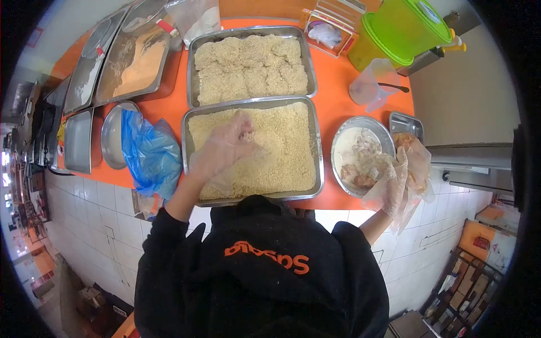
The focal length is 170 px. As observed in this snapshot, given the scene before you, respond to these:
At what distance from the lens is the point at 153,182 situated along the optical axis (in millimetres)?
407

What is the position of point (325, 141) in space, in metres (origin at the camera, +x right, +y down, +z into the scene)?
(0.209, -0.088, 0.533)

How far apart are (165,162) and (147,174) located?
0.242 ft

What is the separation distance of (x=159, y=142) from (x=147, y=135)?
0.039m

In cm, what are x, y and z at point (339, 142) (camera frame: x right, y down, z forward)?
(23.3, -7.5, 47.2)

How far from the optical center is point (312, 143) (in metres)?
0.468

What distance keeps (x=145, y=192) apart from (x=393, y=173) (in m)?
0.624

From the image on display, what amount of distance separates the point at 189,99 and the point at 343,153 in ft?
1.586

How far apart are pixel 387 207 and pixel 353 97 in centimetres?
35.0

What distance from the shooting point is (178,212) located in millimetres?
300

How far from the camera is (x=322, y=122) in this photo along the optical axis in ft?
1.720

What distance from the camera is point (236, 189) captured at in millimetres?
477

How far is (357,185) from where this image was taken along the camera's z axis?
0.472m

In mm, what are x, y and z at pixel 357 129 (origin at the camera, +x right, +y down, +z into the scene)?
(294, -117, 460)

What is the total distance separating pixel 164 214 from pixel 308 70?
0.551m

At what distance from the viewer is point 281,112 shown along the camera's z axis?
1.574ft

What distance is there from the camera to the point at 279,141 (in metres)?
0.485

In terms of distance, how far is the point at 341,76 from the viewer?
0.485m
